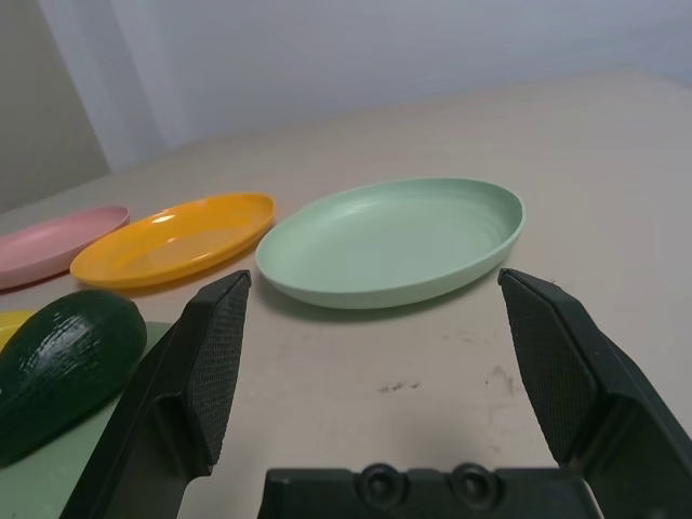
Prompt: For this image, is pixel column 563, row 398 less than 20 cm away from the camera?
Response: yes

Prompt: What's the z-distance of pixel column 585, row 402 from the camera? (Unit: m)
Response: 0.078

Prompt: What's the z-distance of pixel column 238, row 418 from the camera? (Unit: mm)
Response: 209

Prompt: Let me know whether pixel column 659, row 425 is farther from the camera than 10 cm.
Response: no

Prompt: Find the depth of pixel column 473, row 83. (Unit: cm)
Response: 85.9

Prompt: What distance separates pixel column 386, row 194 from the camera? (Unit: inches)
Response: 16.0

